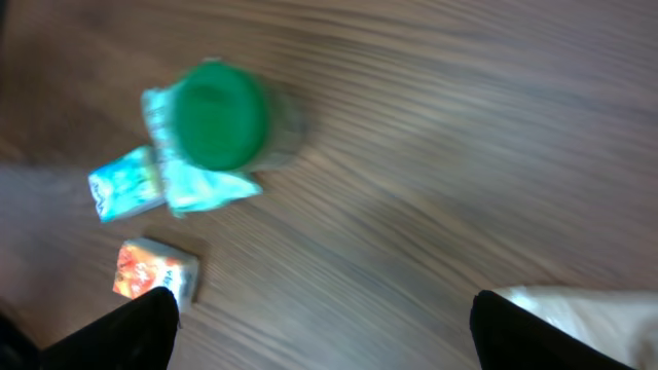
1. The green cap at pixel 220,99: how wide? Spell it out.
Six centimetres
